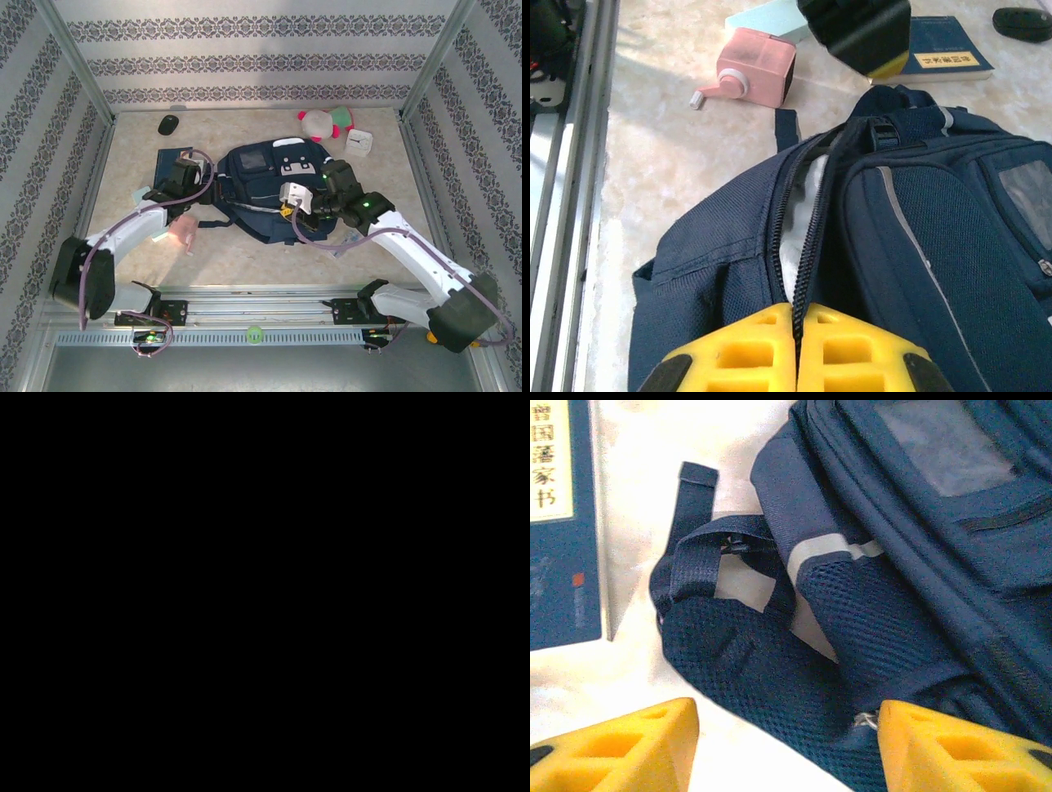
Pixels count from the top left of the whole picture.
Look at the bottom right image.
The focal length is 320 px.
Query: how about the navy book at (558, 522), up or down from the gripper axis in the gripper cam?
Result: up
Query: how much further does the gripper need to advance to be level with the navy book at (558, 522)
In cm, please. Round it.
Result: 12
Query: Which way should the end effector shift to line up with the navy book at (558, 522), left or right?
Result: left
